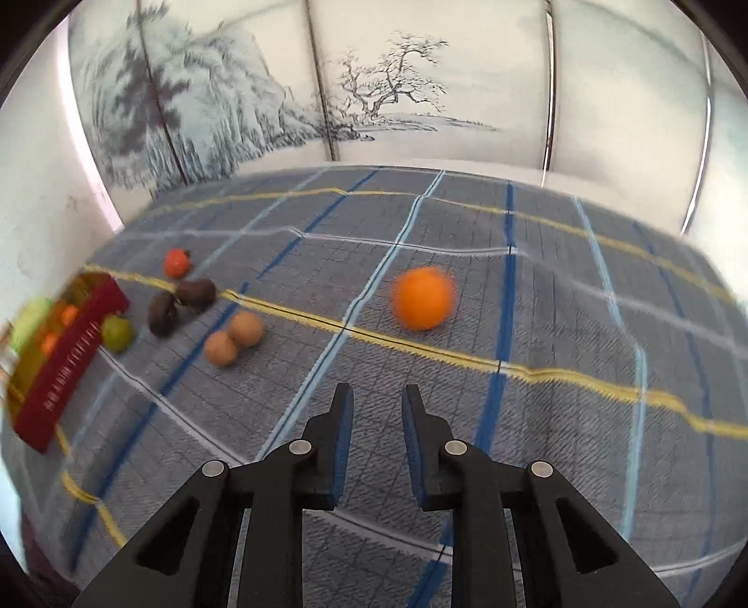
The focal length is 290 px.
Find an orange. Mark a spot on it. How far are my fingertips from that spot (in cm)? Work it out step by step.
Where the fingertips would meet: pixel (377, 396), depth ≈ 12.9 cm
Orange: pixel (424, 292), depth ≈ 16.4 cm
Forward = object depth - fingertip depth = 16.4 - 12.9 = 3.5 cm
Right of the fingertips ≈ 2.7 cm
Down from the fingertips ≈ -5.0 cm
Total distance = √(forward² + right² + down²) = √(3.5² + 2.7² + (-5.0)²) = 6.7 cm
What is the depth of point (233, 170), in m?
0.66
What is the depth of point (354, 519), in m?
0.11
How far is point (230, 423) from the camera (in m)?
0.15
